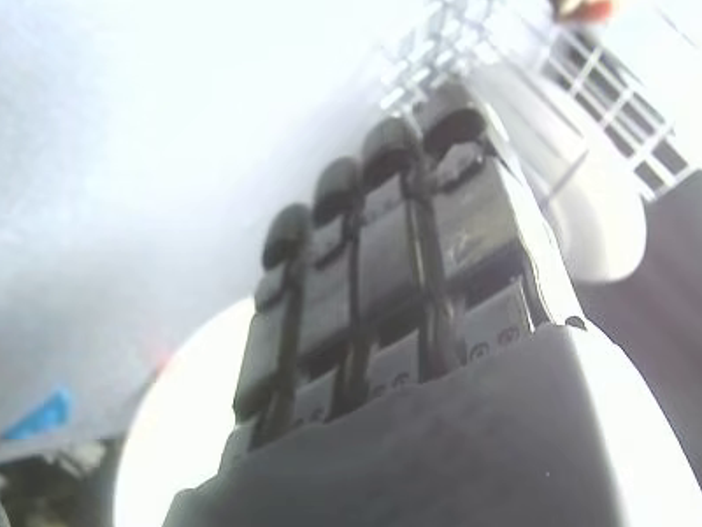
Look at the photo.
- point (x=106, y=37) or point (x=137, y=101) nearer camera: Point (x=106, y=37)
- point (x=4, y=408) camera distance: 0.354 m
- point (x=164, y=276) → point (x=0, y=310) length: 0.110 m
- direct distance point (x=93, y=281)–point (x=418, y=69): 0.239 m
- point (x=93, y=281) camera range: 0.309 m
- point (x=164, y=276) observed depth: 0.365 m
